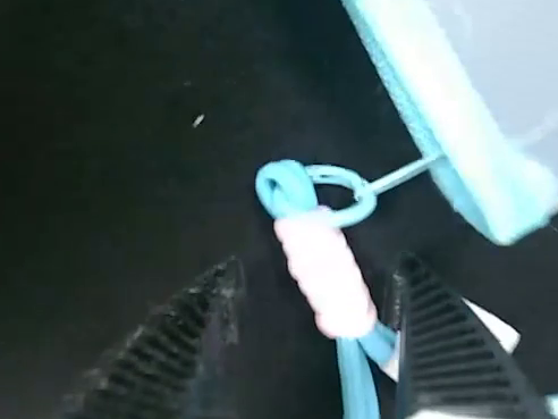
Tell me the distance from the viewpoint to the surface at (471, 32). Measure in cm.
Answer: 12.7 centimetres.
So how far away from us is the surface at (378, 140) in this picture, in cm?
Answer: 13.1 centimetres.
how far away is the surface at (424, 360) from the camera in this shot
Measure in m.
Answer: 0.095 metres.
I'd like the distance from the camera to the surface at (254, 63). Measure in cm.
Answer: 12.6 centimetres.
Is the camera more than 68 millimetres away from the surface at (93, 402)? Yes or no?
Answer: Yes.
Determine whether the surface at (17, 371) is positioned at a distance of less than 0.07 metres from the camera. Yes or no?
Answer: No.
